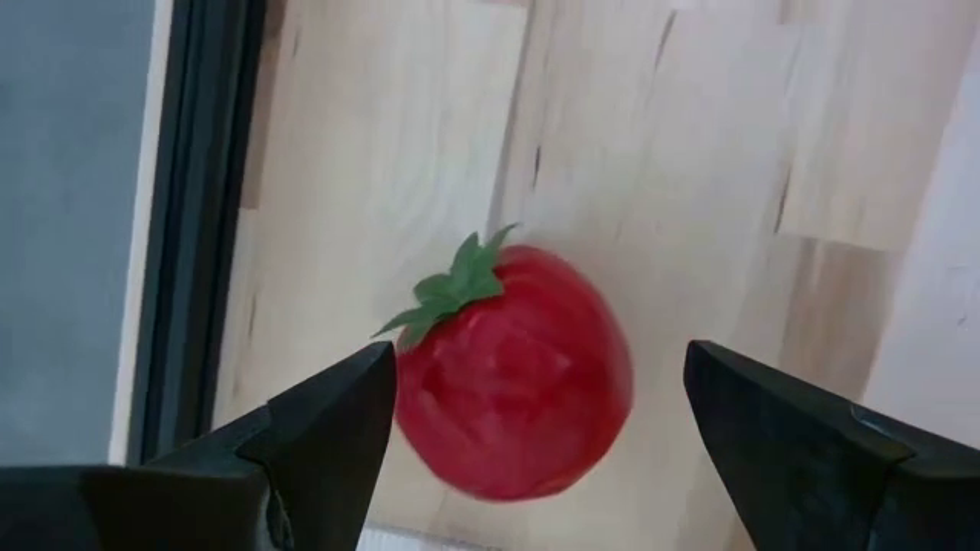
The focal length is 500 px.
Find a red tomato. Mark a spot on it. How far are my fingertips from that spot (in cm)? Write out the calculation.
Where the fingertips would meet: at (541, 367), depth ≈ 11.0 cm
Red tomato: at (515, 375), depth ≈ 11.3 cm
Ahead = object depth - fingertip depth = 11.3 - 11.0 = 0.3 cm
Right of the fingertips ≈ -0.5 cm
Down from the fingertips ≈ 0.3 cm
Distance = sqrt(ahead^2 + right^2 + down^2) = sqrt(0.3^2 + (-0.5)^2 + 0.3^2) = 0.7 cm
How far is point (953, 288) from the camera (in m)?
0.151
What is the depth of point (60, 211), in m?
0.230
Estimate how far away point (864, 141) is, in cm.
15.2
